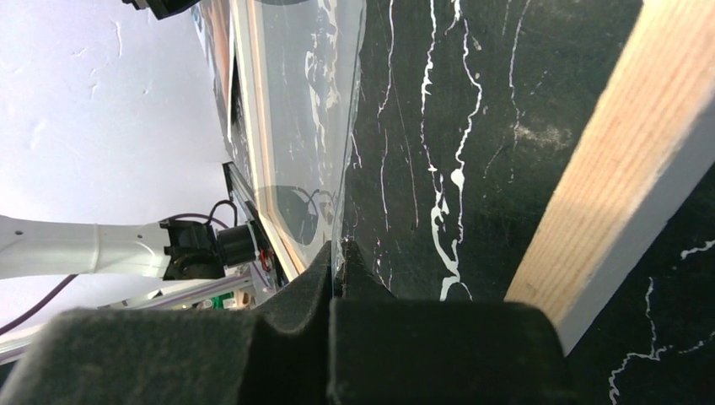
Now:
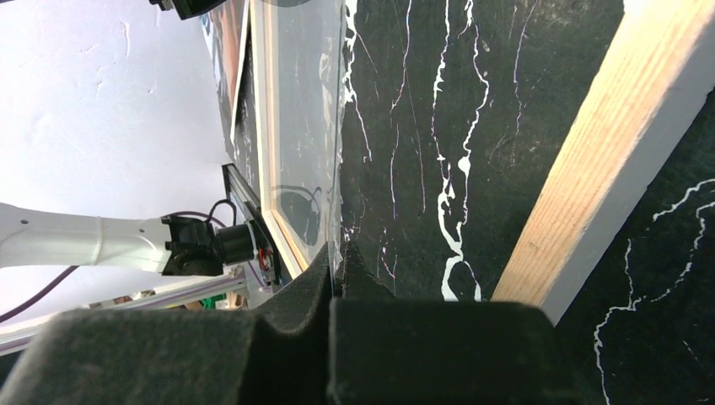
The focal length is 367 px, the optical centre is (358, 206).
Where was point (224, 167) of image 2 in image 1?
[225, 165]
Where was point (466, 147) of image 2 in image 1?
[459, 158]
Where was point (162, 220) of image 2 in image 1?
[160, 225]
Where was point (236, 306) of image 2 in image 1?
[243, 304]
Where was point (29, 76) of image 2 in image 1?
[22, 81]
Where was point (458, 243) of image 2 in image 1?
[454, 262]
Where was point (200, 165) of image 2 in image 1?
[200, 165]
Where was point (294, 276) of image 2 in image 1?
[292, 278]
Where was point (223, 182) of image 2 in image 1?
[225, 181]
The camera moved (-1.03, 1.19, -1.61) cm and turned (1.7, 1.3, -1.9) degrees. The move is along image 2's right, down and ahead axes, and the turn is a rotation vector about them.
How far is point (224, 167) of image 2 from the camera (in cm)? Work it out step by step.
Match in image 1: (225, 165)
Lens distortion: small
With the camera's turn undone = (225, 165) rotated by (-1.7, -1.3, 1.9) degrees = (217, 171)
Disparity in x = 217 − 224 = -7 px, too small to triangulate
Depth ≈ 83.4 cm
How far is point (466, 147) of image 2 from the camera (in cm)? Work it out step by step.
Match in image 1: (459, 158)
Lens distortion: small
With the camera's turn undone = (459, 158) rotated by (-1.7, -1.3, 1.9) degrees = (451, 172)
Disparity in y = 172 − 147 = 25 px
Pixels from centre = 172 − 206 = -34 px
Depth = (focal length × move down − pixels from centre × move ahead) ÷ disparity = (367 × 1.19 − (-34) × (-1.61)) ÷ 25 = (436.73 − 54.74) ÷ 25 = 381.99 ÷ 25 = 15.3 cm
